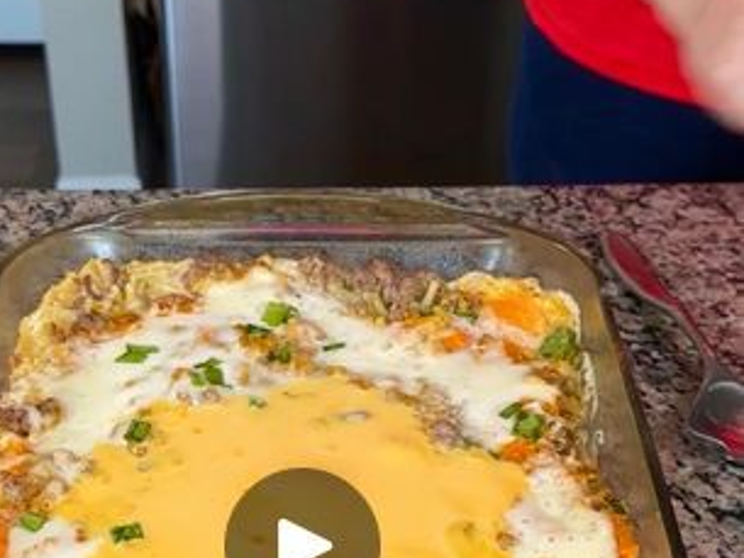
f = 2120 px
depth of the yellow cheese sauce: 70 centimetres
the spot at pixel (15, 452) depth value: 70 centimetres
the spot at pixel (569, 315) distance from lens: 75 centimetres
viewer distance to the spot at pixel (464, 354): 75 centimetres
the spot at pixel (569, 315) → the yellow cheese sauce seen at (274, 439) length: 13 centimetres
depth reading for the spot at pixel (215, 257): 79 centimetres
dist the spot at pixel (215, 257) to the spot at pixel (464, 354): 11 centimetres
